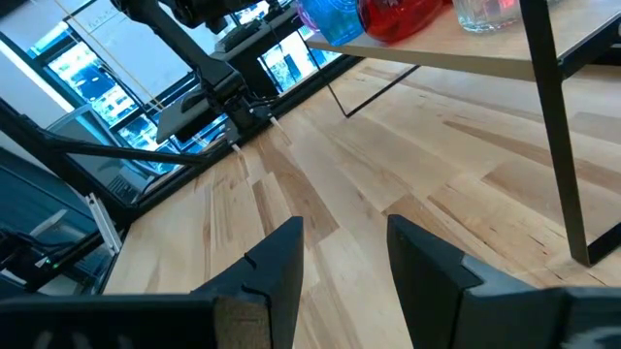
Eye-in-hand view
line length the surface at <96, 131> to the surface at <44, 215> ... 1627 millimeters
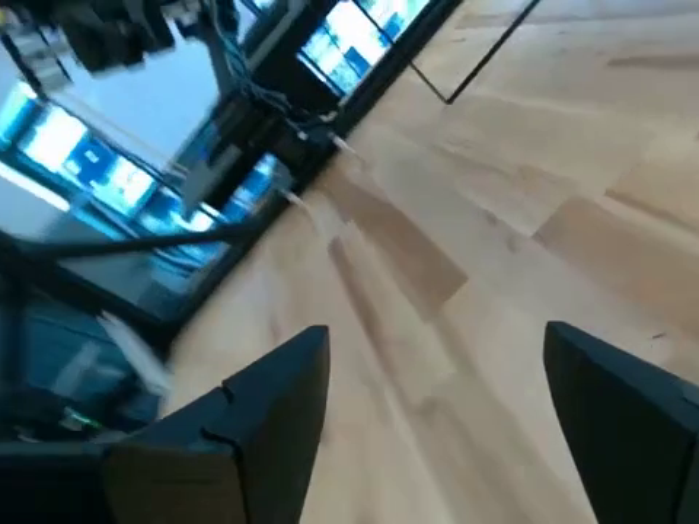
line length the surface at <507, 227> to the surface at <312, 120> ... 541 millimeters
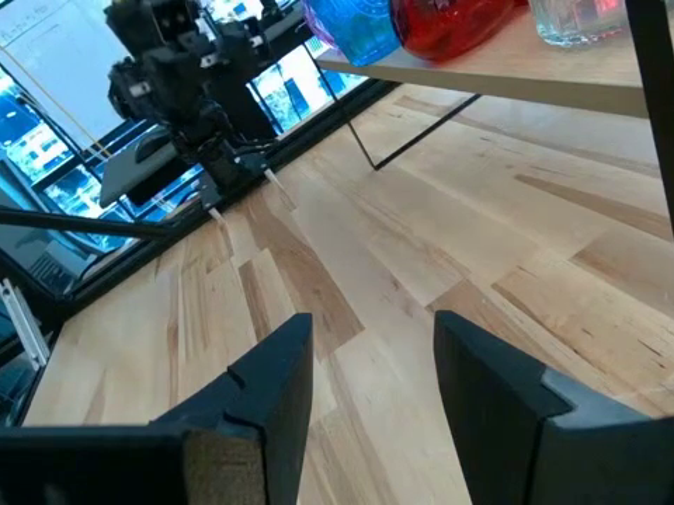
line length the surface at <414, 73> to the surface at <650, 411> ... 219 millimeters
